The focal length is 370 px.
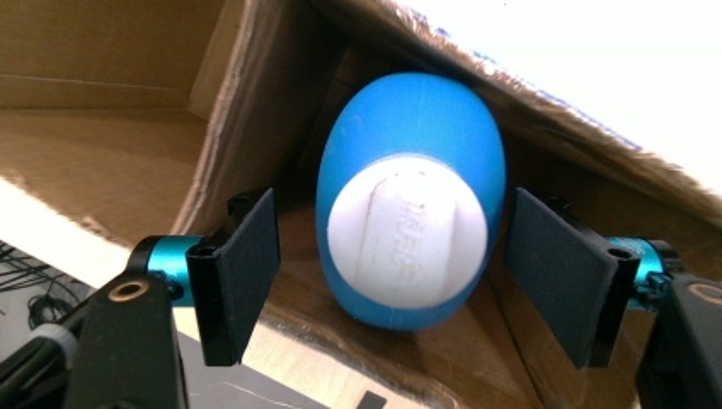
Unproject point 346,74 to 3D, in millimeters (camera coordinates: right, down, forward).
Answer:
(-10, -89, 251)

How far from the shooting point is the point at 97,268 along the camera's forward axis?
0.354m

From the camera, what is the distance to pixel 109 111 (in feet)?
0.681

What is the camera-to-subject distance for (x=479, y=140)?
0.106 m

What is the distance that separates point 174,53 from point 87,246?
223 millimetres

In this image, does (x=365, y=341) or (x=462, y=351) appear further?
(x=462, y=351)

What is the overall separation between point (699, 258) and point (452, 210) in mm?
101

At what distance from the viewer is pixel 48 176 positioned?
12.9cm

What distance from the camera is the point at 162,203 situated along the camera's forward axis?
14.9cm

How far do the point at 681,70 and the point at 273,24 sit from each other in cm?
25.7

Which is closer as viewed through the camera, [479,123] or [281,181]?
[479,123]

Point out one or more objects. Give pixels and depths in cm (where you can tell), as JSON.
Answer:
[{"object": "blue bottle", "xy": [409, 128]}, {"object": "cardboard box", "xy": [109, 103], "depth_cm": 20.9}, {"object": "white cap", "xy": [407, 236], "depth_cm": 8.9}]

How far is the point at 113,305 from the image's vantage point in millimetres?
61

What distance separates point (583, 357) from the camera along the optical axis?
0.076 metres

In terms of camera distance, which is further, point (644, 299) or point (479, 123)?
point (479, 123)

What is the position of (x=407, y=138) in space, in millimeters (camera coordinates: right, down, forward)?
(10, -15, 83)

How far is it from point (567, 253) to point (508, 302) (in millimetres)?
158

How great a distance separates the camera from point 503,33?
0.770 ft
